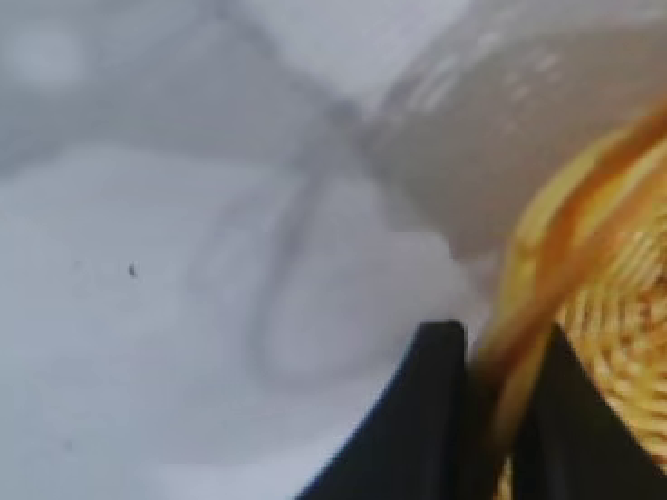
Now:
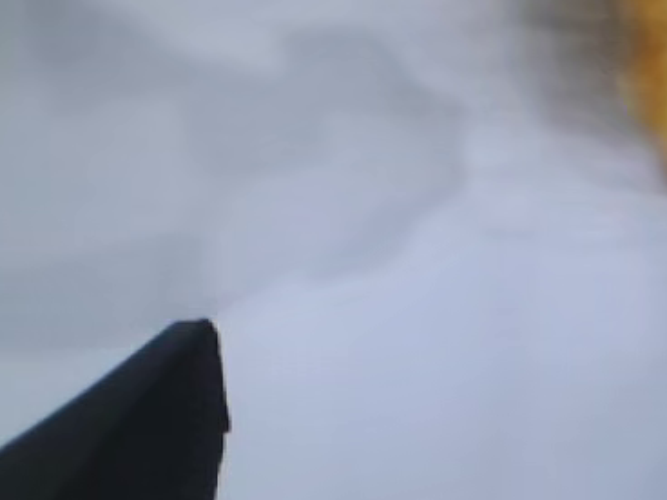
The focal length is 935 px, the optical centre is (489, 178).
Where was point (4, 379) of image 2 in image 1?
out of view
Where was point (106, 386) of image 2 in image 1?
on the gripper
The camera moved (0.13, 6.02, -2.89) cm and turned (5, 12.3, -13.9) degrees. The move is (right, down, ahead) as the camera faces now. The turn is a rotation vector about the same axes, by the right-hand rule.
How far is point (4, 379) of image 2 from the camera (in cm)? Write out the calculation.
Same point in image 1: out of view, so can't triangulate
Estimated depth ≈ 19.6 cm
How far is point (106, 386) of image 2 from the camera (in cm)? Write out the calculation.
Same point in image 1: it moves with the camera, so can't triangulate
Estimated depth ≈ 10.0 cm
